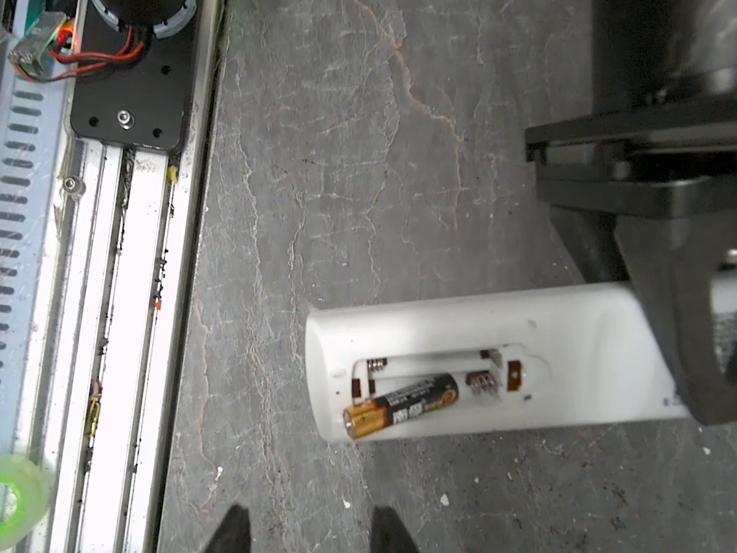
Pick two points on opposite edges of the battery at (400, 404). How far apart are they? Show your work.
Real size ≈ 4.2 cm
Endpoints: (345, 425), (456, 384)
Size in the image = √((456 - 345)² + (425 - 384)²) = 118 px
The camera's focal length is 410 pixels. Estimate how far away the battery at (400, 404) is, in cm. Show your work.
Depth = focal length · real size / size in the image = 410 · 4.2 / 118 = 14.6 cm
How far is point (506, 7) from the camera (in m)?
0.318
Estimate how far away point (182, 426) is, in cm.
27.5
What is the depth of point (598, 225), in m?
0.150
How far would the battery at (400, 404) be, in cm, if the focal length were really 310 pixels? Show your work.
Depth = focal length · real size / size in the image = 310 · 4.2 / 118 = 11.0 cm
